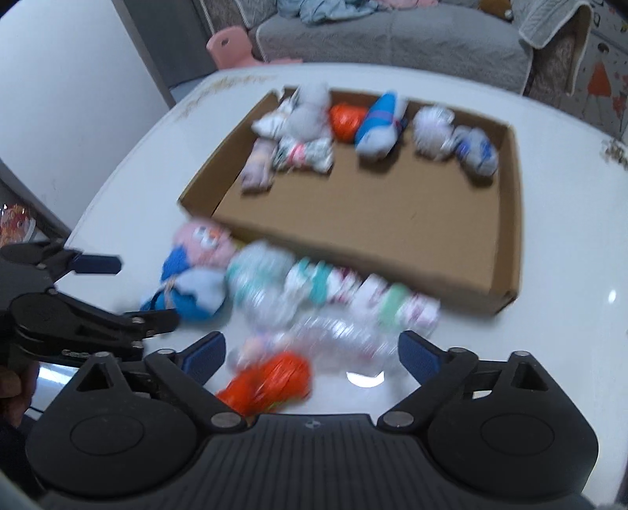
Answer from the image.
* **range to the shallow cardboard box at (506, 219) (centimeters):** 22.5
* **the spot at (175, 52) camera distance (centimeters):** 158.9
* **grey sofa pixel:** (393, 43)
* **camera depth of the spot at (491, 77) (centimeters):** 77.9
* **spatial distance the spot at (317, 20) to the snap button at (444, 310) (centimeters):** Snap button not found
